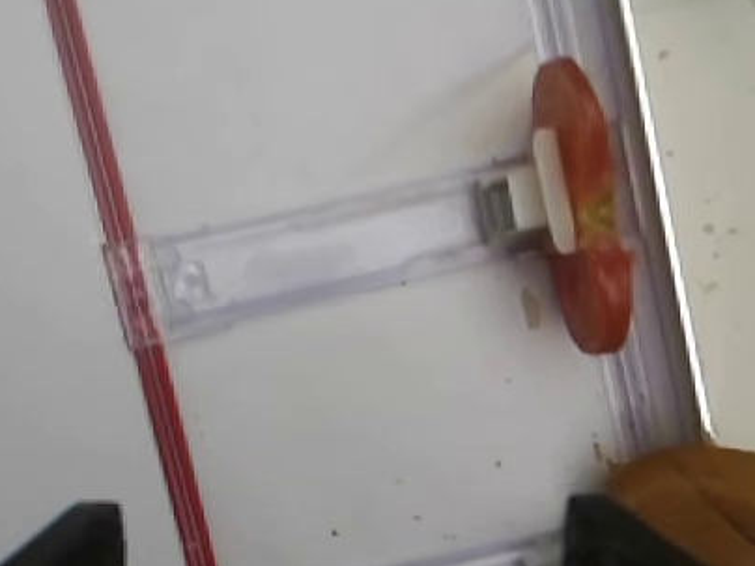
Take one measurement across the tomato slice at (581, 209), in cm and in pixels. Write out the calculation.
Actual size ≈ 9.0 cm
Edge pixels: (553, 60), (608, 351)
Size in the image = sqrt((608 - 553)^2 + (351 - 60)^2) = 296 px
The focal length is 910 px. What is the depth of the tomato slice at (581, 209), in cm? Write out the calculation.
Distance from the camera = focal length * actual size / size in the image = 910 * 9.0 / 296 = 27.7 cm
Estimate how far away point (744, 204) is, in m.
0.329
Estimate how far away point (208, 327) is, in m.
0.330
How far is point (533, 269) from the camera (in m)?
0.332
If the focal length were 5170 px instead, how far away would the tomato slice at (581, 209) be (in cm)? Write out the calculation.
Distance from the camera = focal length * actual size / size in the image = 5170 * 9.0 / 296 = 157.2 cm
